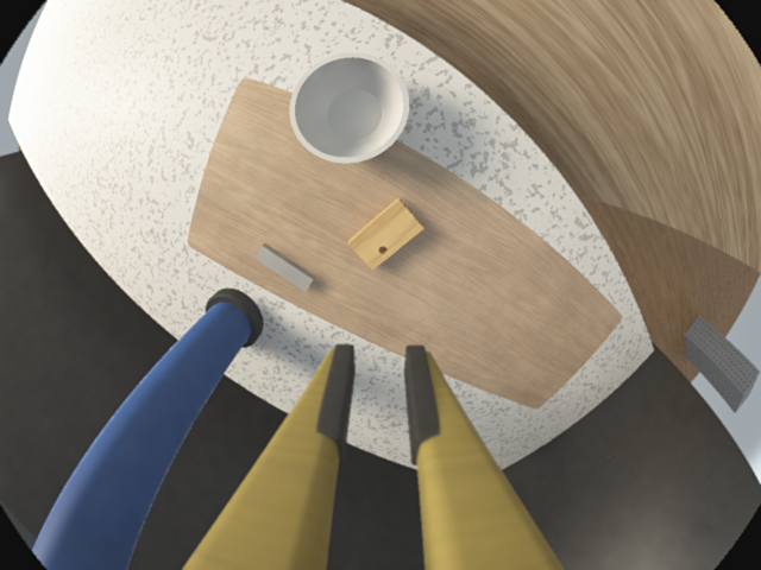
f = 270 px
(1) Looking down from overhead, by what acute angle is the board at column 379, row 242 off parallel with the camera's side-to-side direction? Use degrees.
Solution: 41
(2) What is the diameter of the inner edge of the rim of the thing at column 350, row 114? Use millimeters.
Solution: 96
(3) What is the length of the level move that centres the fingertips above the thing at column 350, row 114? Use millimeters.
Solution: 118
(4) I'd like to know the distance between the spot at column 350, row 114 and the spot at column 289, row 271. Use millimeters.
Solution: 187
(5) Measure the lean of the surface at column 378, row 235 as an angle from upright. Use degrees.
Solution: 90
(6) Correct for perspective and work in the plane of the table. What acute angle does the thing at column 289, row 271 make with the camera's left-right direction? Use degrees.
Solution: 35
